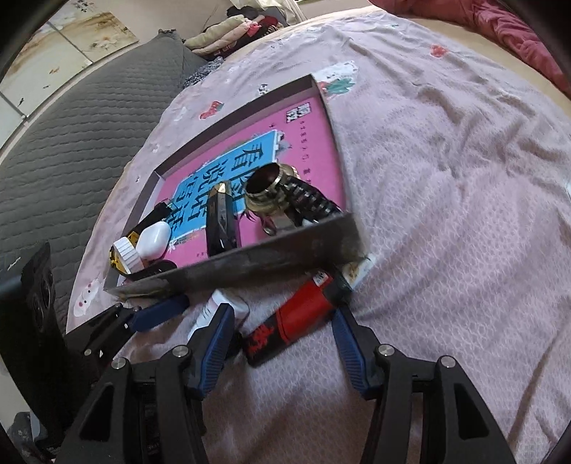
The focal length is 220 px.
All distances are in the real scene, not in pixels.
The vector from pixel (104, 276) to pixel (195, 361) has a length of 40.1 cm.
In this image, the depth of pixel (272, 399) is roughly 10.1 cm.
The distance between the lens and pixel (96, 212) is 57.3 cm.
